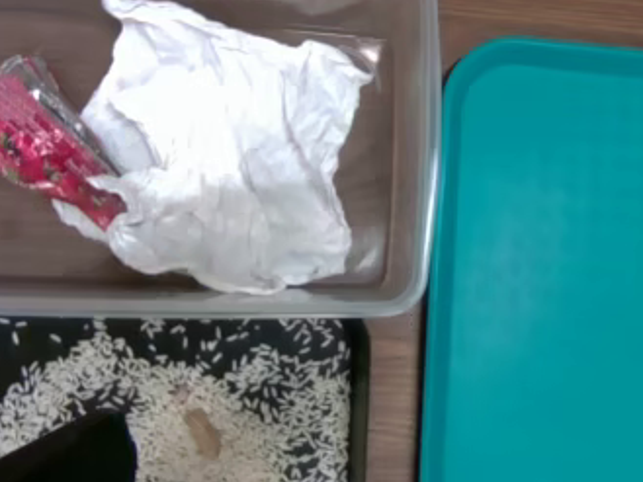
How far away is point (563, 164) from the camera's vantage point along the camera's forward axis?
39.7 cm

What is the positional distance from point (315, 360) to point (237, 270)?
7.6cm

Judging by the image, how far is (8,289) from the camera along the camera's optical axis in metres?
0.369

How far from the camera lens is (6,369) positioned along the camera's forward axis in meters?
0.400

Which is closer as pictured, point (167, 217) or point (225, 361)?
point (167, 217)

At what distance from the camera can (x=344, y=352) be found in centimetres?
39.3

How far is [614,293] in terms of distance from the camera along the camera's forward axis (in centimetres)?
38.9

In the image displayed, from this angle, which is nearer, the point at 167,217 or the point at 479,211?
the point at 167,217

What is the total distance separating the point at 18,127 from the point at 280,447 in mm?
231

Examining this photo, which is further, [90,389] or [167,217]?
[90,389]

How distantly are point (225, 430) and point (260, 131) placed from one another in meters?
0.177

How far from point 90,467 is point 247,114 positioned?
31.8 centimetres

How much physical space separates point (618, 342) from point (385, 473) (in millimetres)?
169

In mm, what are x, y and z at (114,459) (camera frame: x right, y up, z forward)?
(-29, -31, 99)

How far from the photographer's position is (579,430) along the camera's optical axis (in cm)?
38.3

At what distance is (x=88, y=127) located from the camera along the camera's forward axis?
1.300 ft

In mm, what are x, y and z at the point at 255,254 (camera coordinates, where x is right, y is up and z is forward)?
(-36, -8, 380)

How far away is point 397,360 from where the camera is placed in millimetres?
394

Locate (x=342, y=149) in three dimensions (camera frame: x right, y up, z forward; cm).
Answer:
(1.5, 5.8, 40.4)

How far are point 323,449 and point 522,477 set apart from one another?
0.124 metres

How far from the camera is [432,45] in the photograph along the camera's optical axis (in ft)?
1.003
